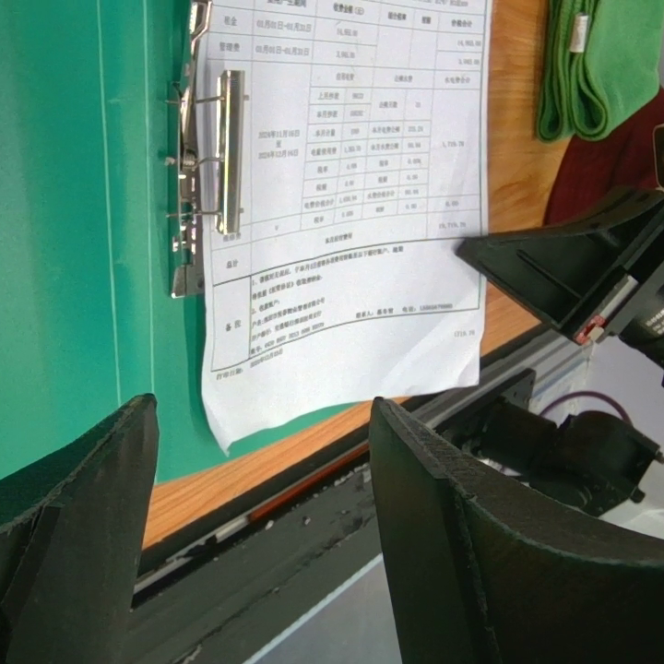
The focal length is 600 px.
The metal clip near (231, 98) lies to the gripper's left.
